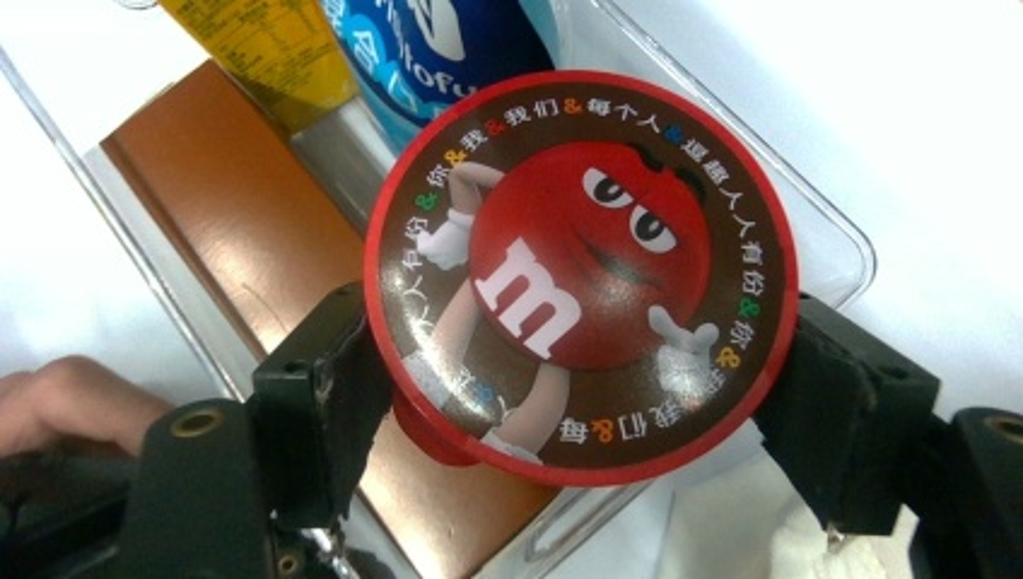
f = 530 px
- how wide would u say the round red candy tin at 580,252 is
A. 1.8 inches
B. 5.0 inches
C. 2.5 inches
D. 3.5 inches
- C.
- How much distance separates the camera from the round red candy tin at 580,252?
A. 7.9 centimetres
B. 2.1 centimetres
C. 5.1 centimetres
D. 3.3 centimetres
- A.
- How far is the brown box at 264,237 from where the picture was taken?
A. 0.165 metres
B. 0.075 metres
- A.
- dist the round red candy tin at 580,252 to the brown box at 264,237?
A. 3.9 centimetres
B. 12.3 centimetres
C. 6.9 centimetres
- B.
